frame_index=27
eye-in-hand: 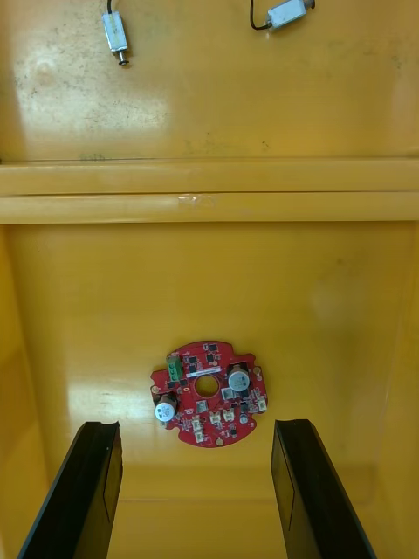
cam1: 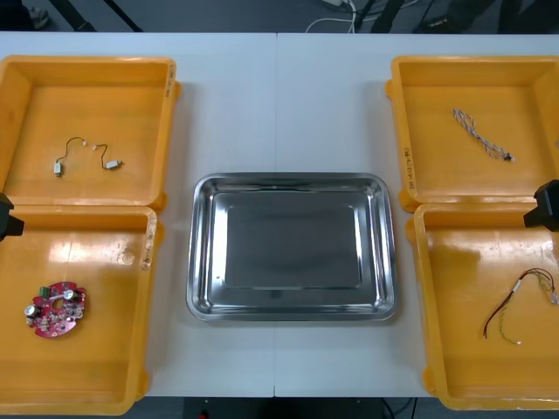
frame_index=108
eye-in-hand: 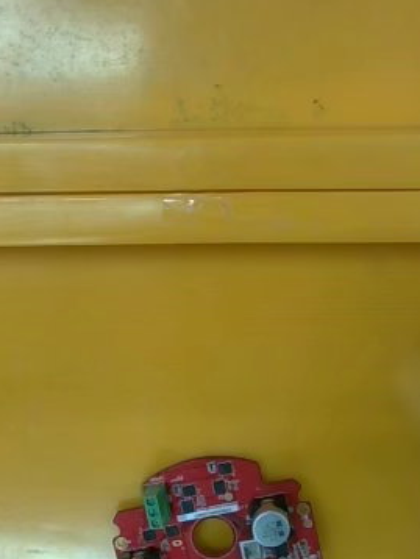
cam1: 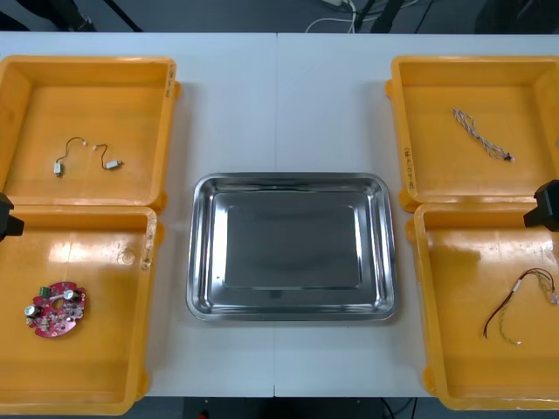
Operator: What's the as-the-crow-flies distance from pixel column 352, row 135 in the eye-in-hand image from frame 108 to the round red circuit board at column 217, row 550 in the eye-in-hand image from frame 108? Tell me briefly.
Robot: Roughly 192 mm.
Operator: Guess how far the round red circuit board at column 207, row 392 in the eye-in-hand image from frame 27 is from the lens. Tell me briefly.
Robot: That's 280 mm.
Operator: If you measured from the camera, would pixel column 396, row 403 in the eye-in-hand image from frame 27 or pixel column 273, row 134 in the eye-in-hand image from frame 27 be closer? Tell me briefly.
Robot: Pixel column 273, row 134 in the eye-in-hand image from frame 27 is closer to the camera.
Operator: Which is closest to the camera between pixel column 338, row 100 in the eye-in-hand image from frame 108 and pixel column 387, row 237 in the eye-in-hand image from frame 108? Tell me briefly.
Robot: Pixel column 387, row 237 in the eye-in-hand image from frame 108 sits closer.
